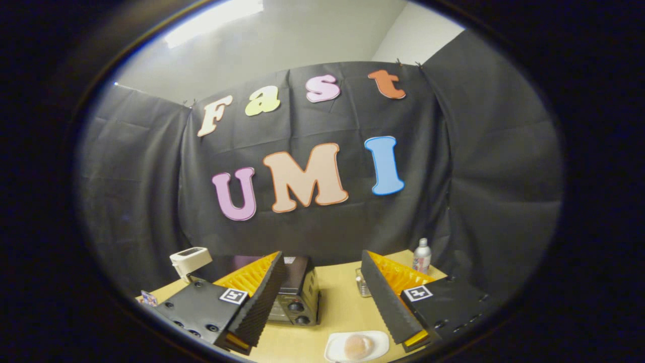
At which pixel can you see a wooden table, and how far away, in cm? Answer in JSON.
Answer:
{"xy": [337, 307], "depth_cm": 39.7}

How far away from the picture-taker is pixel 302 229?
2.480 ft

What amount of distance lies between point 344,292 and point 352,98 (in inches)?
40.04

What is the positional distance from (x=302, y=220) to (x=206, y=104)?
3.962 ft

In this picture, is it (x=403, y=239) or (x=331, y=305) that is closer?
(x=331, y=305)

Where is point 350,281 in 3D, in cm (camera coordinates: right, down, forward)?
(9.9, 43.6, 56.9)

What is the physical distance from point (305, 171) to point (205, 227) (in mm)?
750

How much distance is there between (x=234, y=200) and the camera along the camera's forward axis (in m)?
0.789

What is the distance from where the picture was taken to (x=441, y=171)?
2.335 feet

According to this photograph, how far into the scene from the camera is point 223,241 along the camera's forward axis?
79.4 cm

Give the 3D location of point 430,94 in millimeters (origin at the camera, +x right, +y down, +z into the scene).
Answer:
(648, -670, 702)

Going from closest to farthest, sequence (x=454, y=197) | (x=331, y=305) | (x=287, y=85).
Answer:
(x=331, y=305), (x=454, y=197), (x=287, y=85)

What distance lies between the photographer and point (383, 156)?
0.726m

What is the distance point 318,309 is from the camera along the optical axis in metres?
0.399

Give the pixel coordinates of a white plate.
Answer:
[357, 347]

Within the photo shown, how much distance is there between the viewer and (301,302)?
0.871 ft

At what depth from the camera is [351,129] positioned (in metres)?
0.738

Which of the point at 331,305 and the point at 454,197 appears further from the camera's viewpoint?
the point at 454,197

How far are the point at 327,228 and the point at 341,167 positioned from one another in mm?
327
